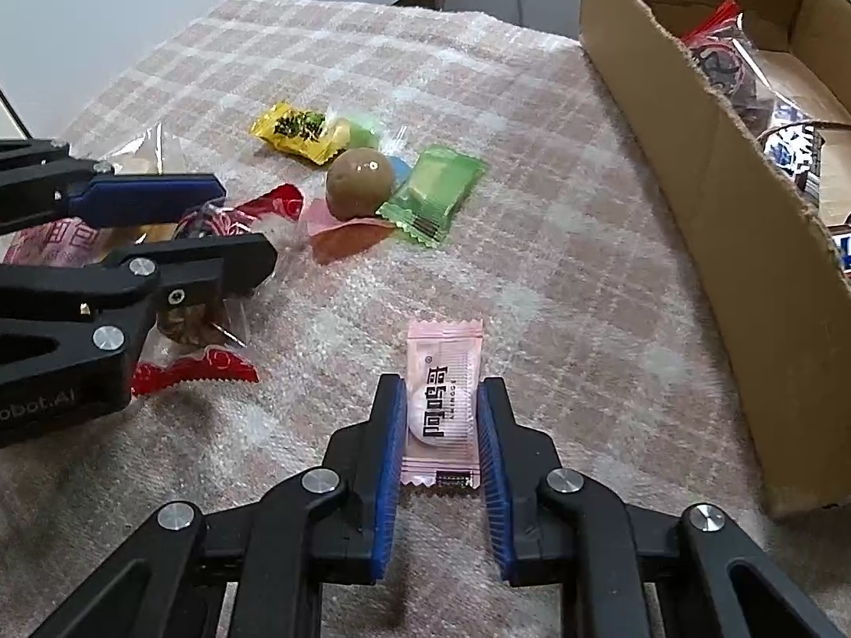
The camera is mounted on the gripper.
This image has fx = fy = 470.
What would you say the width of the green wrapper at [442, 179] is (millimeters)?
21 millimeters
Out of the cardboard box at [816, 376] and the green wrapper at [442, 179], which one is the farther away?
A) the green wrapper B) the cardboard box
A
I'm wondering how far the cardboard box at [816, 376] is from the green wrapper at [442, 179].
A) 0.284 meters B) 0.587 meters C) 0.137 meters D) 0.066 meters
C
